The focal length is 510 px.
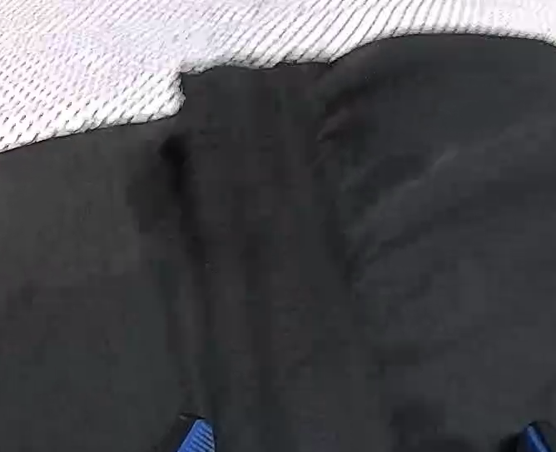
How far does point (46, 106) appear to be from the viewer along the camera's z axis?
0.290m

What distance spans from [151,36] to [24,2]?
0.175 m

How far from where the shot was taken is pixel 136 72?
32.0 cm

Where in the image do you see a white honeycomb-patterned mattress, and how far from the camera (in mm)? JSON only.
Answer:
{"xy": [47, 59], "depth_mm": 333}

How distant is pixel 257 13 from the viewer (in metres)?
0.393

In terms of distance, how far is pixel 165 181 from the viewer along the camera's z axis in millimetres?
189

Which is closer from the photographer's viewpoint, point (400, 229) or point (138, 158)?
point (400, 229)

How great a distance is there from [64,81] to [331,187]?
228 millimetres

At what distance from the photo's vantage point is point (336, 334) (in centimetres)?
13.5

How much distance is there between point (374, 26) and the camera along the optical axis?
39.0 cm

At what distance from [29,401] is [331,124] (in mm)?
138

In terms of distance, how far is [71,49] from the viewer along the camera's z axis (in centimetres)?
34.3

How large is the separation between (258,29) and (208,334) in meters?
0.291

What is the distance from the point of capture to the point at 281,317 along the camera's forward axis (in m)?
0.139

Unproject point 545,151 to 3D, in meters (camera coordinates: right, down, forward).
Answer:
(0.097, -0.030, 0.172)

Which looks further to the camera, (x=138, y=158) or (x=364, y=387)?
(x=138, y=158)

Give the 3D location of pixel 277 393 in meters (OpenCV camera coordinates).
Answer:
(-0.001, 0.042, 0.125)

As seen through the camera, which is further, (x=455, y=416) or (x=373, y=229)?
(x=373, y=229)
